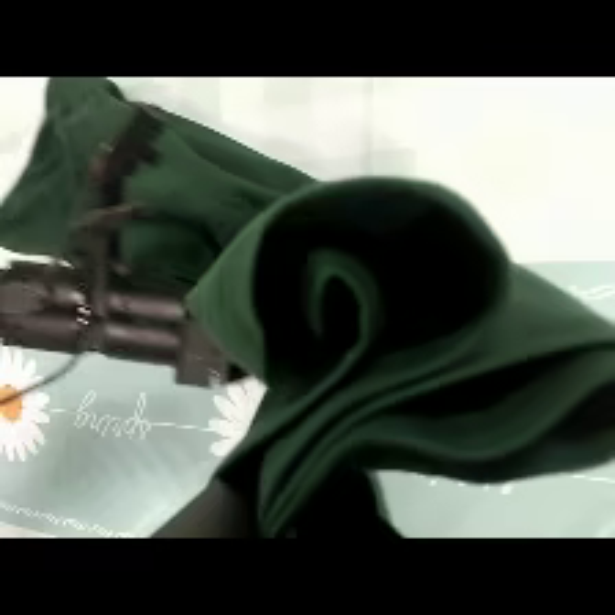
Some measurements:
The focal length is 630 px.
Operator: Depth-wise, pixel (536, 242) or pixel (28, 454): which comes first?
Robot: pixel (536, 242)
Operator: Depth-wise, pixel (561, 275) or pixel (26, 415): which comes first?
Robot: pixel (561, 275)
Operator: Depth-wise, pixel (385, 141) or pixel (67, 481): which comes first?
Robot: pixel (385, 141)
